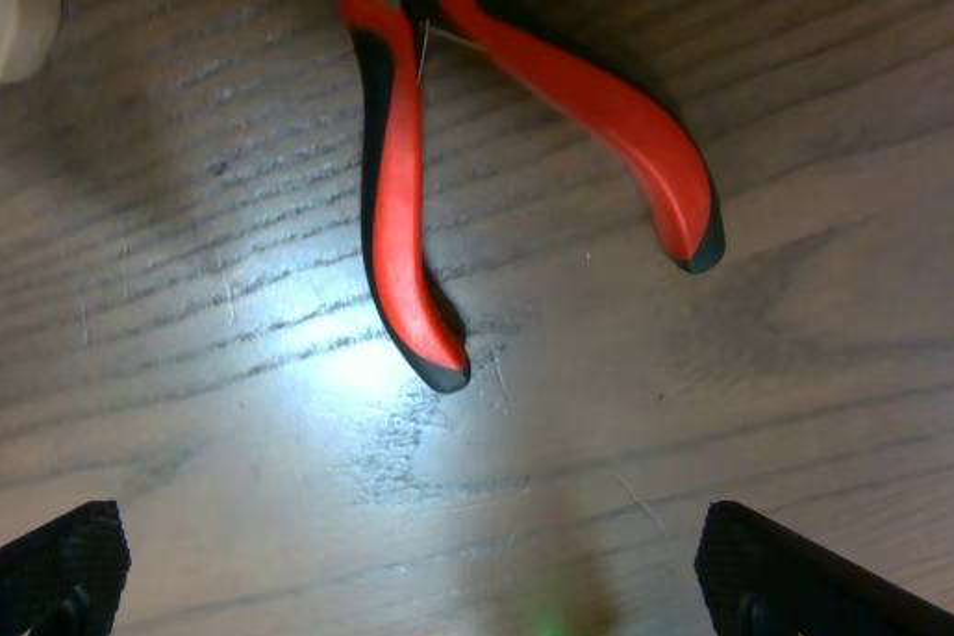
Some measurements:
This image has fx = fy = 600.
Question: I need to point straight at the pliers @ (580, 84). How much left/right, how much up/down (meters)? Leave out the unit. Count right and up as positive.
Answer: +0.030, +0.067

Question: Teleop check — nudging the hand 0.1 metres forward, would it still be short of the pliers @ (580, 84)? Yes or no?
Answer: No

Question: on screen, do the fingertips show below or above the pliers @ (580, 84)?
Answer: Below

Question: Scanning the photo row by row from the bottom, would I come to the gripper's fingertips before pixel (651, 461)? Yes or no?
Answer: Yes

